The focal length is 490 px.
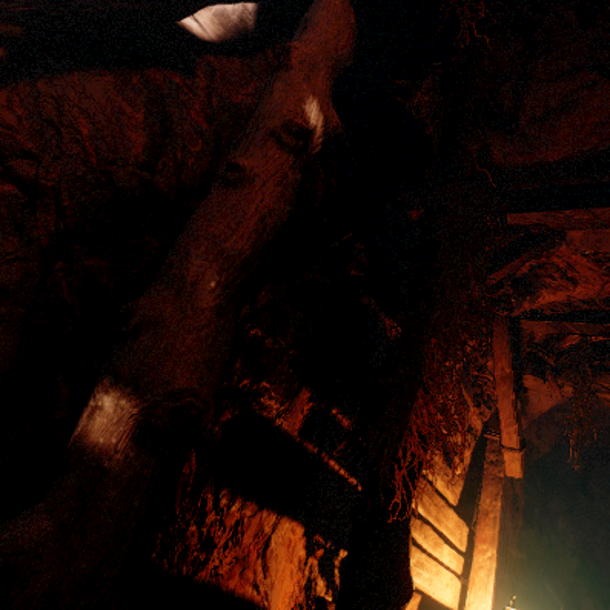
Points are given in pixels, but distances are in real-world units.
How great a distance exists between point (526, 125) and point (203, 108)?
8.91 feet

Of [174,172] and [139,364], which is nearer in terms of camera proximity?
[139,364]

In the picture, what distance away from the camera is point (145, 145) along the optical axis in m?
1.94

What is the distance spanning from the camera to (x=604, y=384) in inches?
221

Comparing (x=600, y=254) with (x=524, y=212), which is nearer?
(x=524, y=212)

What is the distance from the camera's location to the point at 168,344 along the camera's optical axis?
1711 millimetres

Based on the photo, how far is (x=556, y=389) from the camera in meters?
5.81

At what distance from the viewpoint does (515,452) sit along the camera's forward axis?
5467 millimetres

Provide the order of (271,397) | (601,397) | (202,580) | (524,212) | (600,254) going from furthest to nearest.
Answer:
1. (601,397)
2. (600,254)
3. (524,212)
4. (271,397)
5. (202,580)

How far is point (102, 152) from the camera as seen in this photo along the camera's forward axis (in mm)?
1751

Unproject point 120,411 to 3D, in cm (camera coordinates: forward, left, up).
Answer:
(162, 60, -33)

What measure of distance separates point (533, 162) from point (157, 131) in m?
3.30

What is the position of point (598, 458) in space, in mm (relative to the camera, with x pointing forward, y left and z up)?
(10161, -5485, -2787)

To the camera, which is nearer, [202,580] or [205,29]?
[205,29]

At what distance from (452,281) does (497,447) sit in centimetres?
285

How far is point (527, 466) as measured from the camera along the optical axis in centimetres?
853

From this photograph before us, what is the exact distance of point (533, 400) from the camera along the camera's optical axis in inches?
270

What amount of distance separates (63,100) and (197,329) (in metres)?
0.95

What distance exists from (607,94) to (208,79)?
2.79 meters

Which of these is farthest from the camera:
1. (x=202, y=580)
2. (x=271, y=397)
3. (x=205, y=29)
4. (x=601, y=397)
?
(x=601, y=397)

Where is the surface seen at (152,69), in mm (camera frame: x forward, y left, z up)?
(2028, 681, 1051)

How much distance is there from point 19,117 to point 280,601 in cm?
361

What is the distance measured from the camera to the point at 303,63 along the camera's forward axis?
2.41 m
